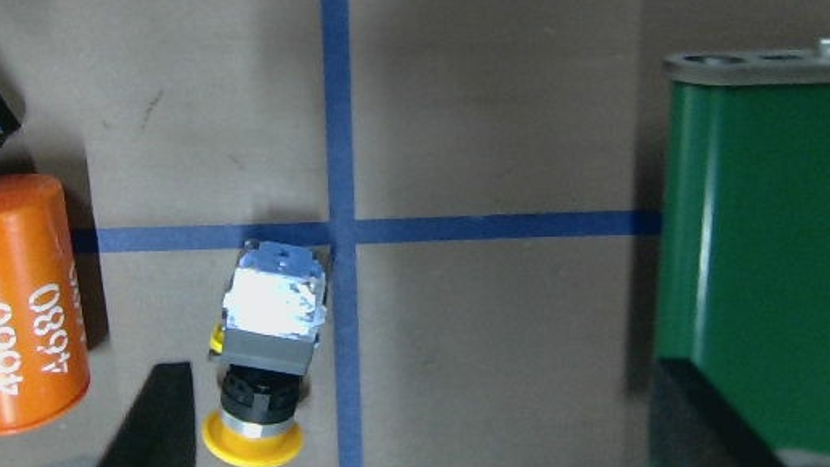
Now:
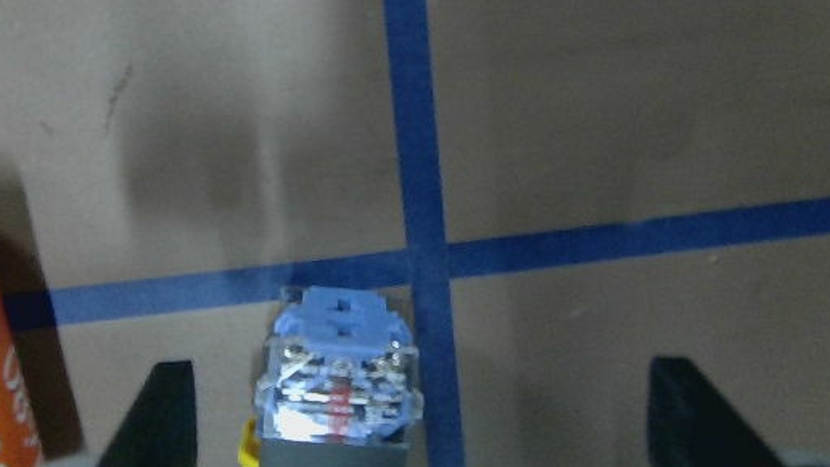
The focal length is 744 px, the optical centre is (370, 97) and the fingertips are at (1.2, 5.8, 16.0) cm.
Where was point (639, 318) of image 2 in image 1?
[478, 280]
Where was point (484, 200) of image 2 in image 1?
[381, 194]
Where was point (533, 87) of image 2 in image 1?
[415, 125]
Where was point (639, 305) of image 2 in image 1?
[478, 271]
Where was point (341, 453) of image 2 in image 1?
[273, 341]
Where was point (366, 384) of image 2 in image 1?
[292, 300]
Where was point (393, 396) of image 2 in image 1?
[308, 309]
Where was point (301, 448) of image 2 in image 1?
[248, 336]
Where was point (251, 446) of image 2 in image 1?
[218, 336]
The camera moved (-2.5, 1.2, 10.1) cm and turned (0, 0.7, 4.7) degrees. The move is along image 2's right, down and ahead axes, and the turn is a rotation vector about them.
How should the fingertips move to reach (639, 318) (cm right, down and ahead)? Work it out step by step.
Same point in image 1: (478, 280)
Lens distortion: small
Corrected for the turn = (478, 280) rotated by (0, -0.7, -4.7) degrees = (483, 271)
Disparity in x = 483 − 639 = -156 px
Pixels from centre = 483 − 370 = 113 px
Depth = (focal length × move right − pixels from centre × move ahead) / disparity = (744 × (-2.5) − 113 × 10.1) / (-156) = (-1860 − 1141.3) / (-156) = -3001.3 / (-156) = 19.2 cm
Right of the camera = (x − centre x) × depth / focal length = (639 − 370) × 19.2 / 744 = 6.9 cm
Down from the camera = (y − centre y) × depth / focal length = (318 − 97) × 19.2 / 744 = 5.7 cm
Offset = (right, down, depth) − fingertips = (6.9, 5.7, 19.2) − (1.2, 5.8, 16.0) = (5.7, -0.1, 3.2) cm
Would the fingertips close on that exact spot? no
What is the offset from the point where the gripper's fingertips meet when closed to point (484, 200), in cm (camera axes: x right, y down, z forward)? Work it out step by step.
Same point in image 1: (381, 194)
Lens distortion: small
Corrected for the turn = (381, 194) rotated by (0, -0.7, -4.7) degrees = (380, 193)
Disparity in x = 380 − 484 = -104 px
Pixels from centre = 380 − 370 = 10 px
Depth = (focal length × move right − pixels from centre × move ahead) / disparity = (744 × (-2.5) − 10 × 10.1) / (-104) = (-1860 − 101) / (-104) = -1961 / (-104) = 18.9 cm
Right of the camera = (x − centre x) × depth / focal length = (484 − 370) × 18.9 / 744 = 2.9 cm
Down from the camera = (y − centre y) × depth / focal length = (200 − 97) × 18.9 / 744 = 2.6 cm
Offset = (right, down, depth) − fingertips = (2.9, 2.6, 18.9) − (1.2, 5.8, 16.0) = (1.7, -3.2, 2.9) cm
Would the fingertips close on that exact spot? no
